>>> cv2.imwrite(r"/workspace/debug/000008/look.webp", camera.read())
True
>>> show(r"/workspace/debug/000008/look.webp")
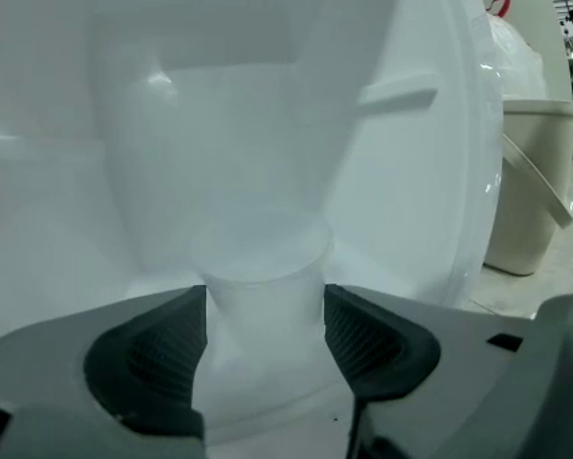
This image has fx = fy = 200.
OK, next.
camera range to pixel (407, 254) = 13.5 cm.
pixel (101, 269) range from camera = 12.6 cm.
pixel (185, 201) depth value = 17.5 cm.
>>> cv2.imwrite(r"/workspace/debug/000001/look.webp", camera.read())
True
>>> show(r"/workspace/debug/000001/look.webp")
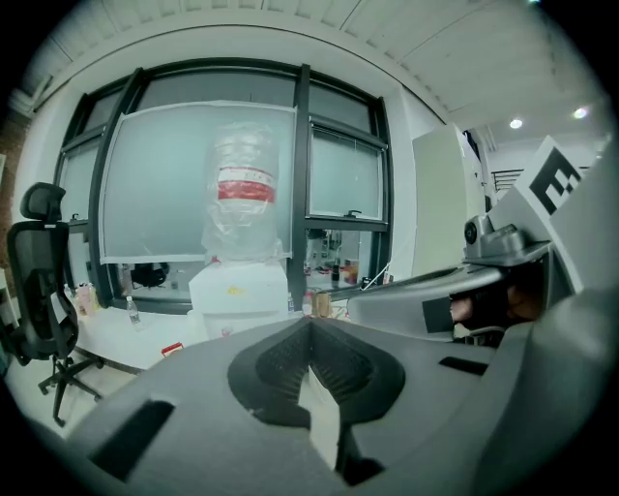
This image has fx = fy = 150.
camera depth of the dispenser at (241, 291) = 38.7 cm.
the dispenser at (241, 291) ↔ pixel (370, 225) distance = 117.9 cm.
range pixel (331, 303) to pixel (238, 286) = 95.9 cm.
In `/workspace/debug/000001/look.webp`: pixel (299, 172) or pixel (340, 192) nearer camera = Pixel (299, 172).
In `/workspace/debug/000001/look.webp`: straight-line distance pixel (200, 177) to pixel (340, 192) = 104.3 cm.
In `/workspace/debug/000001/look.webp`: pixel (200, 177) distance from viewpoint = 79.0 cm.
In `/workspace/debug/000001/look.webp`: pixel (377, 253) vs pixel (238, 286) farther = Pixel (377, 253).
